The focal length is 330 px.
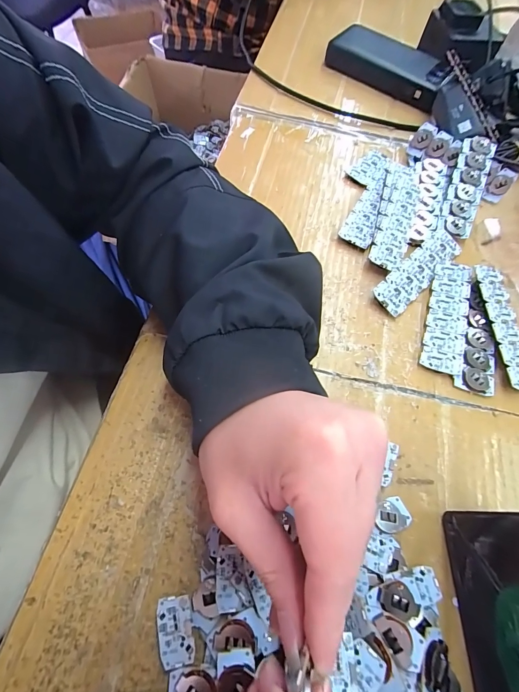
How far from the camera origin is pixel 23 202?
17.8 cm

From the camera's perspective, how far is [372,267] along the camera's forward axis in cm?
28.5

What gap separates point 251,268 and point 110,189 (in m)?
0.118

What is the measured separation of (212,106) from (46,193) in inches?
26.74

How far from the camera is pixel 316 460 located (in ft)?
0.362

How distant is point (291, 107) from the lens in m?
0.383

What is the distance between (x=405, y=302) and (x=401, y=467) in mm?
132

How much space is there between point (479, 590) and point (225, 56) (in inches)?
37.03

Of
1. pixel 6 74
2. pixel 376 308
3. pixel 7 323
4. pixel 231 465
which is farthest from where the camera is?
pixel 376 308

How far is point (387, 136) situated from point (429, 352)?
273 millimetres

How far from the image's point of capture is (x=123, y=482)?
0.662ft

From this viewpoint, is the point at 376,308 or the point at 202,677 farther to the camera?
the point at 376,308

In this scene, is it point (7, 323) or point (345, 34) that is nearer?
point (7, 323)

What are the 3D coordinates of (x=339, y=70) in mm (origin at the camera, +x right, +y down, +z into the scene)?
(104, -355, 419)

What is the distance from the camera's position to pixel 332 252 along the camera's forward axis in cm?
29.5

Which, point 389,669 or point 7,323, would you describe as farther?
point 7,323

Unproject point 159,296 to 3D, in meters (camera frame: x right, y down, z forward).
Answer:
(-0.065, -0.032, 0.210)

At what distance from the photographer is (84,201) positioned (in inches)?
8.40

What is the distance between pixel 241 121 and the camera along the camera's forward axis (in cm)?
37.0

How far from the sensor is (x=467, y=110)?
1.077 ft

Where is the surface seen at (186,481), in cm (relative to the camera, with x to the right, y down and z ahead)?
(-4.6, 8.6, 20.5)

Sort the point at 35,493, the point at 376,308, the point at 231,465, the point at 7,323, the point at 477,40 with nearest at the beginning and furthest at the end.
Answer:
the point at 231,465, the point at 7,323, the point at 376,308, the point at 35,493, the point at 477,40

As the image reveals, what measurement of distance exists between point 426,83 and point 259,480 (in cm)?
48.0
